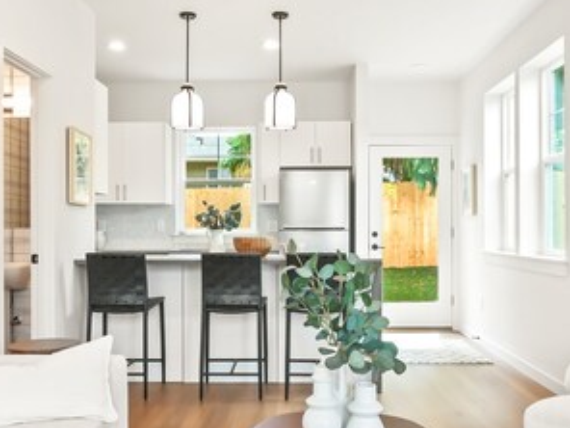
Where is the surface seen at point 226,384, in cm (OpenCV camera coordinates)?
(-41, 120, 450)

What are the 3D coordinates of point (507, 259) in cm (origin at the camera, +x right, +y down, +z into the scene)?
(183, 38, 529)

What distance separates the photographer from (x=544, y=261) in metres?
4.45

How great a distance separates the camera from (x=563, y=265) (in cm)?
415

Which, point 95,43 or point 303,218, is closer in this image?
point 95,43

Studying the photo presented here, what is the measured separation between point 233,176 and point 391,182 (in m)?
1.74

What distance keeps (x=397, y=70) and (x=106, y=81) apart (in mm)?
3053

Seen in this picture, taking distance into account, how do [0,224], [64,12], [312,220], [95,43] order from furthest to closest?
[312,220] → [95,43] → [64,12] → [0,224]

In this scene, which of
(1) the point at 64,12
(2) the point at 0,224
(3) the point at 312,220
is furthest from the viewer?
(3) the point at 312,220

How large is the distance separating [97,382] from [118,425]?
0.24 m

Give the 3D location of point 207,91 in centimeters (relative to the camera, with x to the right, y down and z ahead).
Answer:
(-83, -130, 691)

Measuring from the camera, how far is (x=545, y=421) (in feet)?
7.91

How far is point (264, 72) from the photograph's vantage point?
6.53m

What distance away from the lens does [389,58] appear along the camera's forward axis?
19.7ft

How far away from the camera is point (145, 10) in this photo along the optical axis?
4.70m

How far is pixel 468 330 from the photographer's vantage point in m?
6.43

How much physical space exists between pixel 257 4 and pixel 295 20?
44cm

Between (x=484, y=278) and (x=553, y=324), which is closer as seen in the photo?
(x=553, y=324)

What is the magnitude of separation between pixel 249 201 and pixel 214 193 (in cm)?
38

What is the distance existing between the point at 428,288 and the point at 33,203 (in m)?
4.49

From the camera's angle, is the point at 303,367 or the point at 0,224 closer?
the point at 0,224

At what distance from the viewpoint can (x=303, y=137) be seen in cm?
654

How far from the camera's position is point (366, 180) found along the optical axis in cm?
636
